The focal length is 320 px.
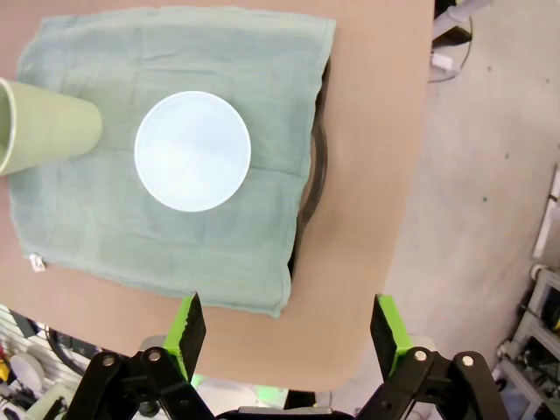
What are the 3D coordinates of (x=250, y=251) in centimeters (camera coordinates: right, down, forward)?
(-3.8, 3.9, 35.3)

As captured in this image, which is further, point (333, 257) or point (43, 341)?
point (43, 341)

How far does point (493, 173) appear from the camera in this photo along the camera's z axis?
48.51 inches

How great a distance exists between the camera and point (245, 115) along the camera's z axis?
0.32 meters

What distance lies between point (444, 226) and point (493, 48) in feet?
2.89

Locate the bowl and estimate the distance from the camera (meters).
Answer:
(192, 150), 0.285 meters

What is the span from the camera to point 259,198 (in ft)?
1.13

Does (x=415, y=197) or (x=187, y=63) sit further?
(x=415, y=197)

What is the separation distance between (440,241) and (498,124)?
2.004 feet

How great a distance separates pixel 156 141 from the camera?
0.924 ft

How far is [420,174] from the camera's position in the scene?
48.88 inches

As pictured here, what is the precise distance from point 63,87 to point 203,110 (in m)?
0.22

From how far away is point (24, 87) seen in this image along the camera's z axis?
18.6 centimetres

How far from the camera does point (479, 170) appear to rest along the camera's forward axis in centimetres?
123.1

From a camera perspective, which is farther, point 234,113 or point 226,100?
point 226,100

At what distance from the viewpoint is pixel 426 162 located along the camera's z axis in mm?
1229

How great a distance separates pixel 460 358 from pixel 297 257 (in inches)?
11.07

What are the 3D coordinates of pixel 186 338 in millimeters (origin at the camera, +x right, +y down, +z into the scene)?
(-37, 46, 111)
